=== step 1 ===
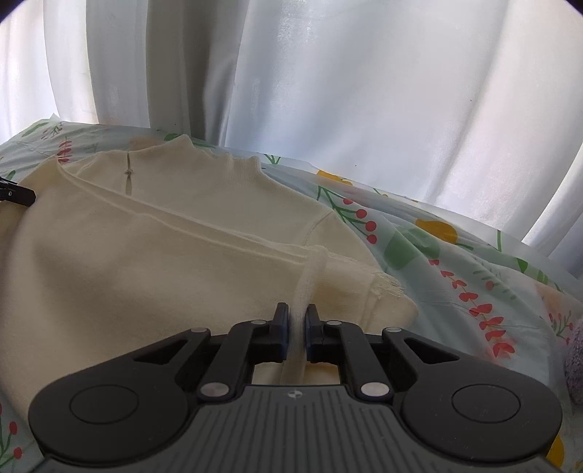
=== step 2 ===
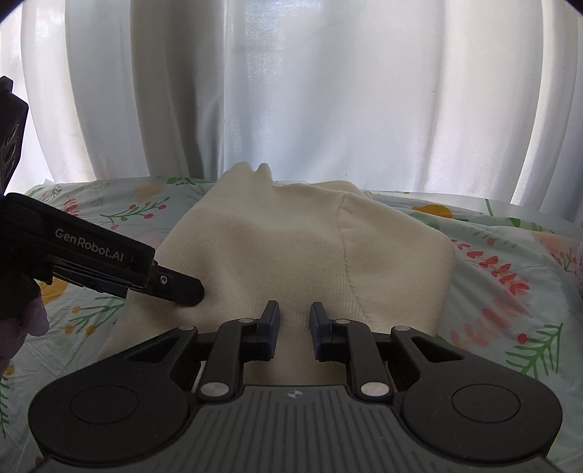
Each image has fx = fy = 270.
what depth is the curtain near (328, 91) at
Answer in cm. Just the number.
34.7
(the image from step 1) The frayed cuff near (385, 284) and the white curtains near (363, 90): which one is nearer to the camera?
frayed cuff
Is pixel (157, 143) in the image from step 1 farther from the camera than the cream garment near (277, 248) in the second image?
Yes.
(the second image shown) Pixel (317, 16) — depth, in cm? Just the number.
27.3
